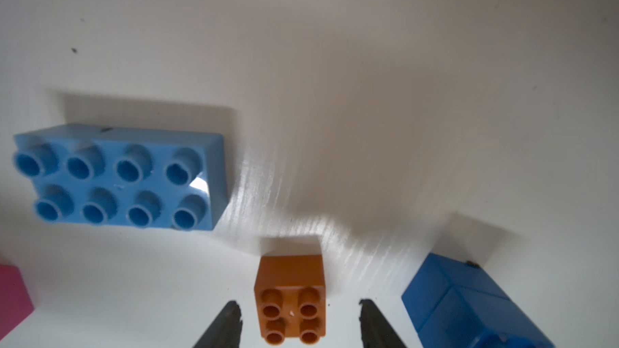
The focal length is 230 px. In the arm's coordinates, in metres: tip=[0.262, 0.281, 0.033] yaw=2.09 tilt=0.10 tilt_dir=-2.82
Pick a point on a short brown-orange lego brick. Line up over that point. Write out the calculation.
Short brown-orange lego brick: pixel (290, 300)
Where the gripper would land: (295, 303)
Error right in the picture ≈ -0.002 m
Error up in the picture ≈ 0.000 m
Picture right, in the arm's axes = (cos(yaw), sin(yaw)) = (cos(2.09), sin(2.09)) = (-0.496, 0.868)
Picture up, in the arm's axes = (-sin(yaw), cos(yaw)) = (-0.868, -0.496)
Move = error right × picture right + error up × picture up = -0.002 × (-0.496, 0.868) + 0.000 × (-0.868, -0.496) = (0.001, -0.002) m
New position = tip + move = (0.262, 0.281) + (0.001, -0.002) = (0.263, 0.279) m
Length of the move = √(0.001² + (-0.002)²) = 0.002 m
Lined up before the move (within 0.02 m)? 0.002 < 0.02, so yes
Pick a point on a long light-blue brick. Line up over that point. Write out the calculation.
Long light-blue brick: pixel (120, 179)
Where the gripper would land: (295, 303)
Error right in the picture ≈ -0.062 m
Error up in the picture ≈ 0.055 m
Picture right, in the arm's axes = (cos(yaw), sin(yaw)) = (cos(2.09), sin(2.09)) = (-0.496, 0.868)
Picture up, in the arm's axes = (-sin(yaw), cos(yaw)) = (-0.868, -0.496)
Move = error right × picture right + error up × picture up = -0.062 × (-0.496, 0.868) + 0.055 × (-0.868, -0.496) = (-0.017, -0.081) m
New position = tip + move = (0.262, 0.281) + (-0.017, -0.081) = (0.245, 0.200) m
Length of the move = √((-0.017)² + (-0.081)²) = 0.083 m
Lined up before the move (within 0.02 m)? 0.083 ≥ 0.02, so no
